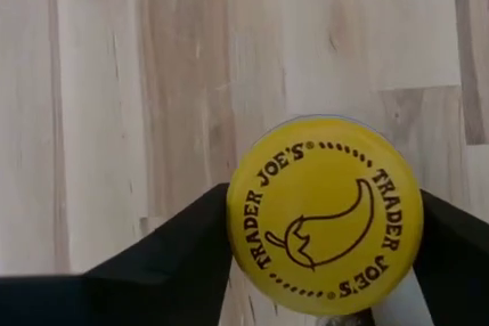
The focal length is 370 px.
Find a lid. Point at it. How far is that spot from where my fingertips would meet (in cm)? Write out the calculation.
Where the fingertips would meet: pixel (322, 202), depth ≈ 10.9 cm
Lid: pixel (324, 198), depth ≈ 8.8 cm
Forward = object depth - fingertip depth = 8.8 - 10.9 = -2.1 cm
Right of the fingertips ≈ -0.2 cm
Down from the fingertips ≈ -0.4 cm
Straight-line distance = √(forward² + right² + down²) = √((-2.1)² + (-0.2)² + (-0.4)²) = 2.1 cm
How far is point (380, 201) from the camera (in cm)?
8.7
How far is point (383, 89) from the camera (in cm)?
19.3
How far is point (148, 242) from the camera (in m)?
0.069
